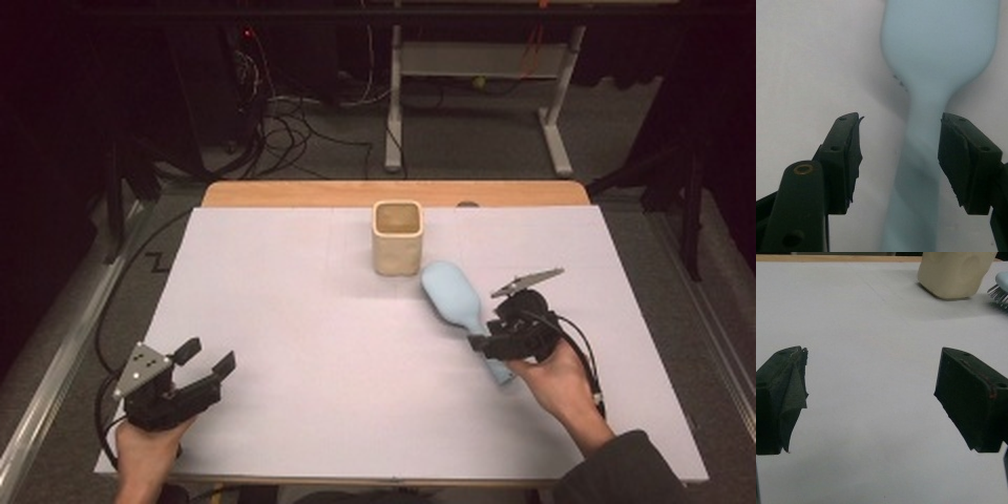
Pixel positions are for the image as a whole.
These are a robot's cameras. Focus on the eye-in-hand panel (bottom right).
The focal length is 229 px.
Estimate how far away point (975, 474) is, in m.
0.15
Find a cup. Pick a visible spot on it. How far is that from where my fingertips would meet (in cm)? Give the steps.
Where the fingertips would meet: at (870, 368), depth: about 10.8 cm
Cup: at (951, 276), depth: about 32.0 cm
Ahead = object depth - fingertip depth = 32.0 - 10.8 = 21.2 cm
Right of the fingertips: about 12.4 cm
Down from the fingertips: about -13.9 cm
Distance = sqrt(ahead^2 + right^2 + down^2) = sqrt(21.2^2 + 12.4^2 + (-13.9)^2) = 28.2 cm
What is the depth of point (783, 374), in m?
0.08
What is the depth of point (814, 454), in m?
0.15
